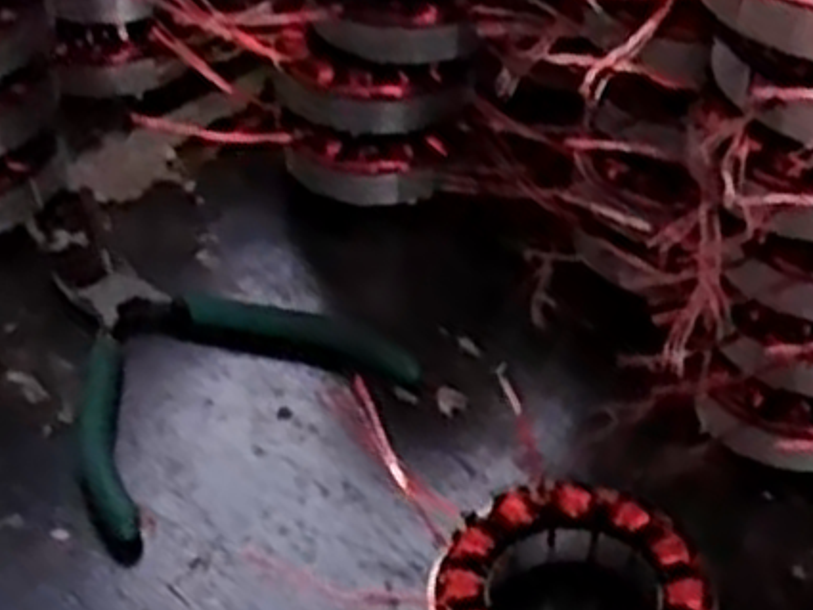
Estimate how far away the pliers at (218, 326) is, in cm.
56.4
